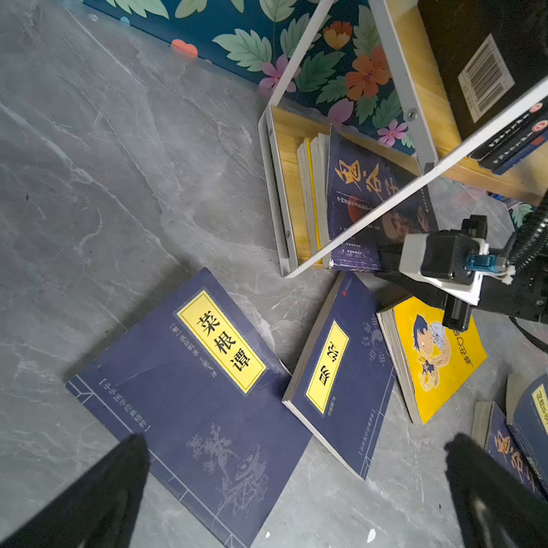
Prompt: If the yellow book seen at (437, 356) were shoved to the right across the picture, would it head toward the edge or the middle?
Response: the edge

Prompt: After swapping the positions of the navy book seen at (191, 381) and the yellow book seen at (437, 356) in an editor, which side of the navy book seen at (191, 381) is the yellow book seen at (437, 356) on, right or left?
Response: left

Prompt: Would the navy book seen at (191, 381) need a longer hook than the yellow book seen at (437, 356) to pull it in to the camera?
Response: no

